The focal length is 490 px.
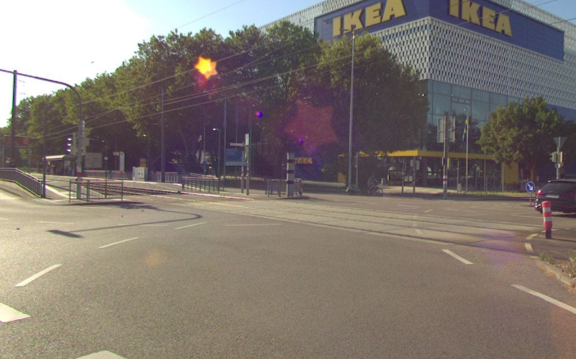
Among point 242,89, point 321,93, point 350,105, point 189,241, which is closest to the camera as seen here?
point 189,241

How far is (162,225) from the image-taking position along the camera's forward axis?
14.0 m

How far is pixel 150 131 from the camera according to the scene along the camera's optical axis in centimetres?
6872

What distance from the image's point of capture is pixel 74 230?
43.6 ft

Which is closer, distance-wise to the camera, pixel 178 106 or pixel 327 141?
pixel 327 141

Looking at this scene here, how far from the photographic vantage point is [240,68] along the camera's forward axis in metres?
62.8

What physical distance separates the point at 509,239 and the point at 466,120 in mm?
54164

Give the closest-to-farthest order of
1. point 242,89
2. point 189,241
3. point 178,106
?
point 189,241, point 178,106, point 242,89

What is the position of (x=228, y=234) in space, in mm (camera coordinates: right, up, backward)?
(-1376, -1261, -11772)

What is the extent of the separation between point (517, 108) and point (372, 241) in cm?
5240

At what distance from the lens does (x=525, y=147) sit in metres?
50.1

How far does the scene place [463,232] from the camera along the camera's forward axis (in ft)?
39.5

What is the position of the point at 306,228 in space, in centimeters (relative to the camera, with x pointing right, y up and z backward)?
(52, -124, -1280)

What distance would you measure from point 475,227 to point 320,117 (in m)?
38.3

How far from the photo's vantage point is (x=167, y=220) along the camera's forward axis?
51.7ft

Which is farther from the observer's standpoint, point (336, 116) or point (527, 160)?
point (527, 160)

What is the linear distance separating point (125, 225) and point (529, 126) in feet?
162

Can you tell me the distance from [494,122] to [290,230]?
52.3m

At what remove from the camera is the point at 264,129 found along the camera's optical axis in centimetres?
5882

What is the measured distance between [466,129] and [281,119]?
24.0m

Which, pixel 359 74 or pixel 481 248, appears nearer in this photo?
pixel 481 248

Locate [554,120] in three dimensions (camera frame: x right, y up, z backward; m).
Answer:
(29.27, 6.31, -50.53)

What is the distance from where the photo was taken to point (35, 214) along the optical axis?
18.4m
